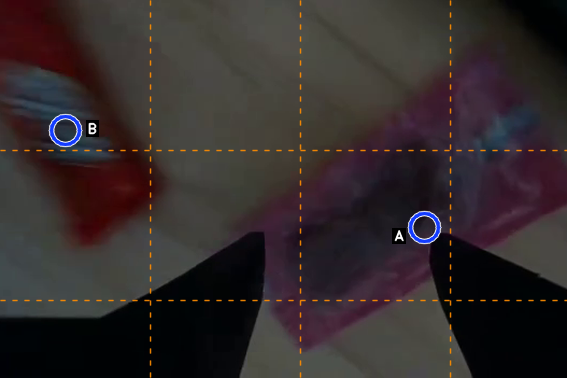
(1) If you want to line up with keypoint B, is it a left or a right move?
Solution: left
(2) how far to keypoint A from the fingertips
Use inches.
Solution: 1.3
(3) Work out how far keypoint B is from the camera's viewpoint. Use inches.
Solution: 4.4
